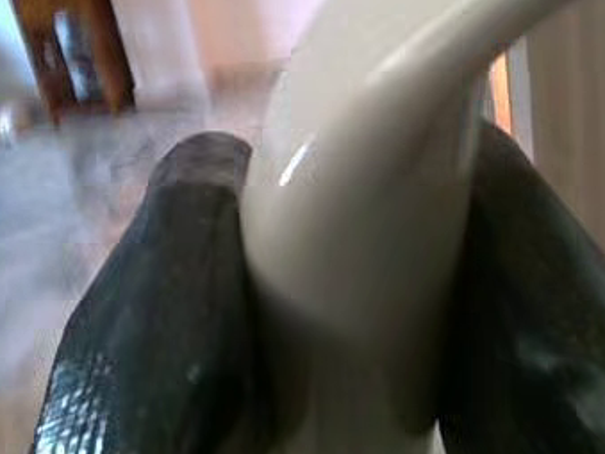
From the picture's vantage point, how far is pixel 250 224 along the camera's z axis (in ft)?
0.225

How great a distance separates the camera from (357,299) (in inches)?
2.64

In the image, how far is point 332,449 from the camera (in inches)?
3.04

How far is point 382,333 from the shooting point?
2.72 inches

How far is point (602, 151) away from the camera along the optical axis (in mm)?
1014

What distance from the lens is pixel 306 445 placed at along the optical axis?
78 millimetres

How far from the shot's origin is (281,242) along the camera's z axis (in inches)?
2.60
